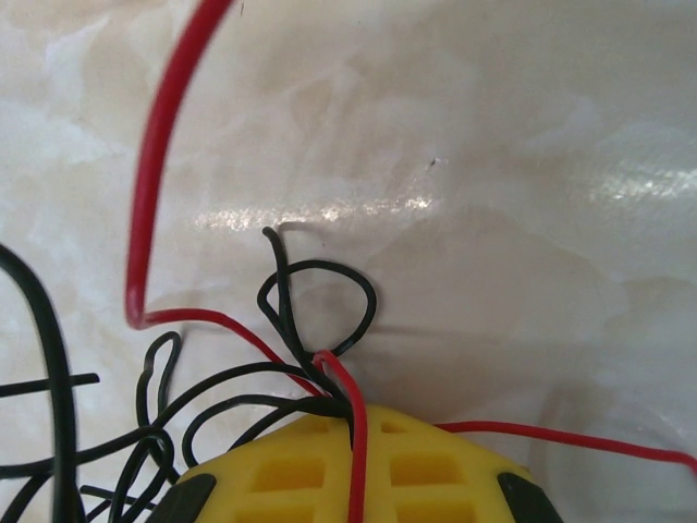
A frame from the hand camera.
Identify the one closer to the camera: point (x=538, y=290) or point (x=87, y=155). point (x=538, y=290)
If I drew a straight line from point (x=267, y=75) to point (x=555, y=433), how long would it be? about 9.0 cm
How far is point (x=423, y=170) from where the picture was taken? about 8.0 cm
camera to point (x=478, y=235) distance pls about 7.9 cm
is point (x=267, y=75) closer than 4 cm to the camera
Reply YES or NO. NO
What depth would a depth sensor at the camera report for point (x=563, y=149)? about 7.2 cm
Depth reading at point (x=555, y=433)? about 8.2 cm
